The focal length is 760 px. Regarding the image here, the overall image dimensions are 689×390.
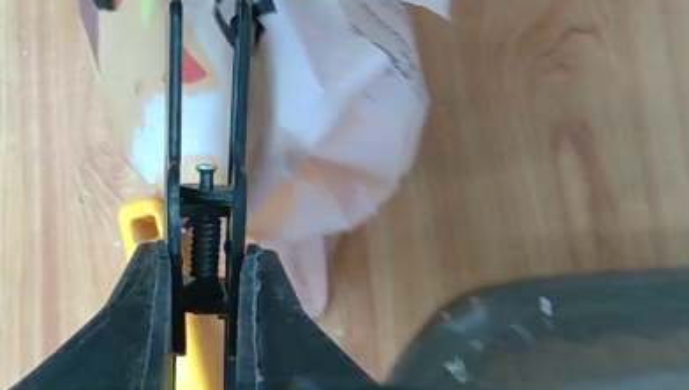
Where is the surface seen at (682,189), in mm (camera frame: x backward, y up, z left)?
(-330, 2, -132)

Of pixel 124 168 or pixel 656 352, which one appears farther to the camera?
pixel 124 168

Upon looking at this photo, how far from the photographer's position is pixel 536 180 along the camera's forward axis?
13.08 inches

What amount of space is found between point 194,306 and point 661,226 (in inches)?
9.59

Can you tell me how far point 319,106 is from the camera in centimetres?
16.6

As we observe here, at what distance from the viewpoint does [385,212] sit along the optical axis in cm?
33.3

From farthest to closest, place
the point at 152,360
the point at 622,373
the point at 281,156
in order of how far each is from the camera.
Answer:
the point at 622,373 → the point at 281,156 → the point at 152,360

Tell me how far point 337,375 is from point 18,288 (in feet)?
0.952

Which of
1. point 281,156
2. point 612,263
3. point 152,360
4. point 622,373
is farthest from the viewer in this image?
point 612,263

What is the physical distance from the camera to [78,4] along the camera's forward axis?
0.348m

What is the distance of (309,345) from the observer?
9.8cm

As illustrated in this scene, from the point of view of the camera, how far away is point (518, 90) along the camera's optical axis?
0.336m

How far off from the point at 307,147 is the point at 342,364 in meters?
0.084

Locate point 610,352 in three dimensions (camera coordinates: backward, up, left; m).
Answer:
(-0.233, -0.045, -0.074)

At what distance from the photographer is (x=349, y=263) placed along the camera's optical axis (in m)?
0.331

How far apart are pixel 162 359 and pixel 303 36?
3.70 inches

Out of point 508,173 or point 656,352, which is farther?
point 508,173

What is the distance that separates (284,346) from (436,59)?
259 mm

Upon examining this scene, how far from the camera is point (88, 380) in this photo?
0.082 meters

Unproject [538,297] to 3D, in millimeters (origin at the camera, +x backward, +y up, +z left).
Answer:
(-258, -33, -60)

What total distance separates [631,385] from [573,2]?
18.5 centimetres

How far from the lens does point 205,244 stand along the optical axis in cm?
14.1

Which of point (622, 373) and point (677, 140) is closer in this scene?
point (622, 373)
